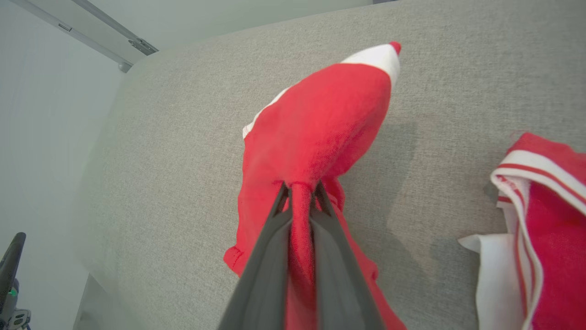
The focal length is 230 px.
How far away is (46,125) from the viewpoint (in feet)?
2.18

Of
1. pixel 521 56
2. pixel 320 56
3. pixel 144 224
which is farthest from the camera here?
pixel 144 224

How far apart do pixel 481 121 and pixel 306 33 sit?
0.22 metres

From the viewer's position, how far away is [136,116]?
428 mm

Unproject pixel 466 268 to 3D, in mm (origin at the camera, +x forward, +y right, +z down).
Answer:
(141, 113, 68)

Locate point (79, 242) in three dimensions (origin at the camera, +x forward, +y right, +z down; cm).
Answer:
(44.3, -43.1, 16.0)

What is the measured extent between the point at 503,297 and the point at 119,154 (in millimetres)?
550

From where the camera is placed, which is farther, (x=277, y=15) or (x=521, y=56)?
(x=277, y=15)

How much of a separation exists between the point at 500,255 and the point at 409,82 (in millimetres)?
144

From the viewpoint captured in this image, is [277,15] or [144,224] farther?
[277,15]

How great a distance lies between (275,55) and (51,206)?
0.83m

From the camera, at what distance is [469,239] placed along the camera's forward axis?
0.460 ft

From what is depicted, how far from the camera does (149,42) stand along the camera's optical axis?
918mm

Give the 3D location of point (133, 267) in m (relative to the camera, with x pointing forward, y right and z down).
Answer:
(0.324, -0.232, 0.152)

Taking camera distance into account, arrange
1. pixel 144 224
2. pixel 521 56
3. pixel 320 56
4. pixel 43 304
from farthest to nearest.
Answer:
pixel 43 304 > pixel 144 224 > pixel 320 56 > pixel 521 56

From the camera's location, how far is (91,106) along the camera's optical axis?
31.16 inches

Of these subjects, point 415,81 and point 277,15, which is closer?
point 415,81

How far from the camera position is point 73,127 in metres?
0.73

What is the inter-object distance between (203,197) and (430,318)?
0.24 metres

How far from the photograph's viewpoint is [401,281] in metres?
0.16

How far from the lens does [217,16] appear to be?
685 millimetres

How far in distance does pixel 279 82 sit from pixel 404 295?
0.24 metres

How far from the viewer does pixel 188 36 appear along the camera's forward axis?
0.81 meters
